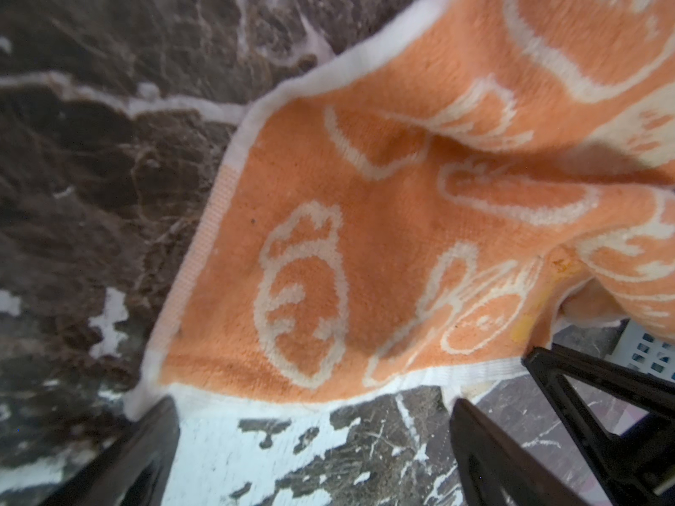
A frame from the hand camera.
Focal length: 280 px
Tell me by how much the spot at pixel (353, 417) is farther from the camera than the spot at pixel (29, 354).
~0.077 m
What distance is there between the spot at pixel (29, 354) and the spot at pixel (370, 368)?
~0.109 m
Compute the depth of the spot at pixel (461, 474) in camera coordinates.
~0.091 m
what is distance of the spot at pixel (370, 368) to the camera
~0.119 m
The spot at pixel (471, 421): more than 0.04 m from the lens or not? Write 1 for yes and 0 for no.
1
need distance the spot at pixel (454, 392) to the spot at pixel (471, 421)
~0.110 m
